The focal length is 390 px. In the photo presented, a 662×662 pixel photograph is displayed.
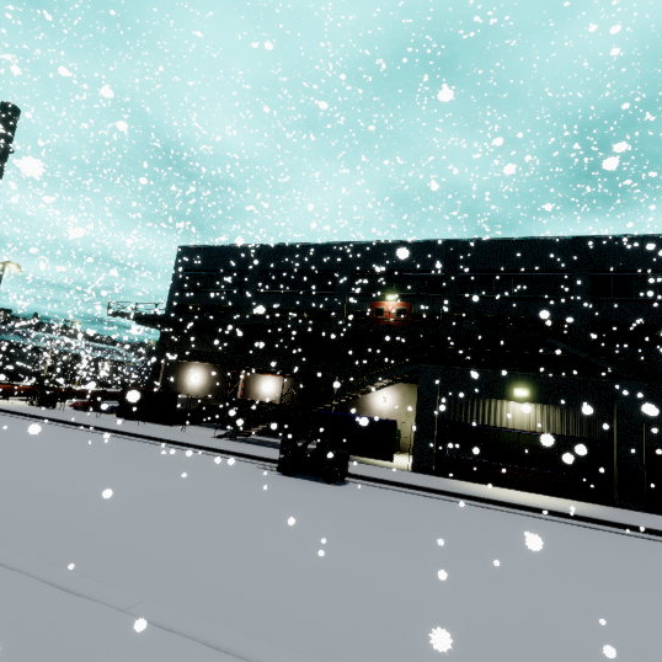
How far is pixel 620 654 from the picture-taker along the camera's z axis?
5.53m

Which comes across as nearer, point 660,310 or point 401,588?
point 401,588

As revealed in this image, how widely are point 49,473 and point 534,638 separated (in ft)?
41.5

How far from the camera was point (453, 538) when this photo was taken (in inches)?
389

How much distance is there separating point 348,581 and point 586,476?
538 inches

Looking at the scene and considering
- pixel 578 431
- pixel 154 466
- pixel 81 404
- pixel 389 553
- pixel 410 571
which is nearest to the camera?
pixel 410 571

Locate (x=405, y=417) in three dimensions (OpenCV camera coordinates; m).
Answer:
(5.08, 5.83, 26.60)

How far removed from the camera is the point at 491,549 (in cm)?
937

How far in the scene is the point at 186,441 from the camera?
19.1 metres

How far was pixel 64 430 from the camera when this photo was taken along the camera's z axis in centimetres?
2014

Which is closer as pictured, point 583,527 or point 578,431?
point 583,527

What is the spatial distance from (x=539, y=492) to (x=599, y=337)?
40.3 ft

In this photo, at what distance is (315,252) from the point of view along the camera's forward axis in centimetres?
3163

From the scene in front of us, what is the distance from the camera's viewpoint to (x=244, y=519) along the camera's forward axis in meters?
9.51

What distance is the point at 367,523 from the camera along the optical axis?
10328 millimetres

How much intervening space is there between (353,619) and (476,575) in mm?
3348

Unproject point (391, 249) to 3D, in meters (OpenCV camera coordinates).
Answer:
(4.62, -6.19, 29.40)

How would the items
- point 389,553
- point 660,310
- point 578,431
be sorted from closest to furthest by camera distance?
point 389,553 < point 578,431 < point 660,310

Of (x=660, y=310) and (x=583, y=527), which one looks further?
(x=660, y=310)

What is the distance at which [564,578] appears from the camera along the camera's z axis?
26.4 feet

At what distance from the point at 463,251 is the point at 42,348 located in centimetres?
6959

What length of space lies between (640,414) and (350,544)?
13807 millimetres

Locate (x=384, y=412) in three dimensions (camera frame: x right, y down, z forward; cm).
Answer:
(373, 561, 2716)
